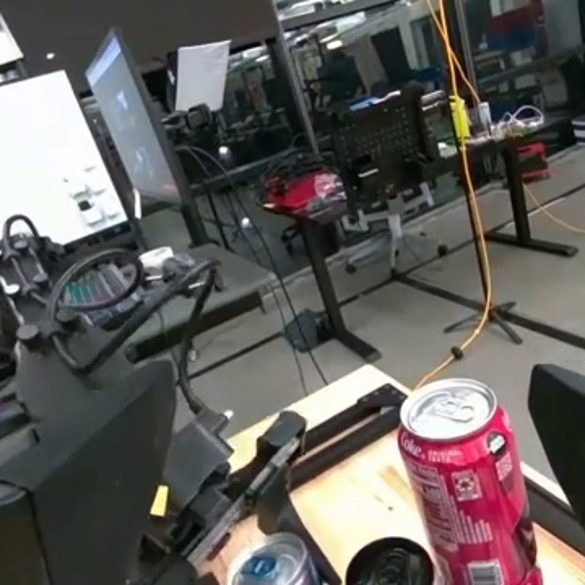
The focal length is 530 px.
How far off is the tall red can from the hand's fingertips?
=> 19 cm
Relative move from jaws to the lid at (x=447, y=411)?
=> 6 cm right / 11 cm down / 16 cm forward
